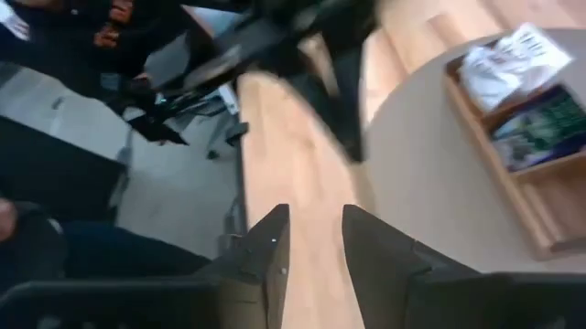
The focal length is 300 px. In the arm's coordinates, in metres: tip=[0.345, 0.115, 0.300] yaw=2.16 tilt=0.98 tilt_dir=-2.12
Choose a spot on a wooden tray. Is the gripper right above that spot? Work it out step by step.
Wooden tray: pixel (496, 159)
Spot straight below the gripper: (440, 292)
Offset right in the image ≈ 0.091 m
Offset up in the image ≈ 0.127 m
Image right, in the arm's axes = (cos(yaw), sin(yaw)) = (cos(2.16), sin(2.16)) = (-0.556, 0.831)
Image up, in the arm's axes = (-sin(yaw), cos(yaw)) = (-0.831, -0.556)
Move = offset right × image right + offset up × image up = 0.091 × (-0.556, 0.831) + 0.127 × (-0.831, -0.556) = (-0.156, 0.005) m
New position = tip + move = (0.345, 0.115) + (-0.156, 0.005) = (0.189, 0.120) m
Distance to move = √((-0.156)² + 0.005²) = 0.156 m
Lined up (within 0.02 m)? 0.156 ≥ 0.02, so no
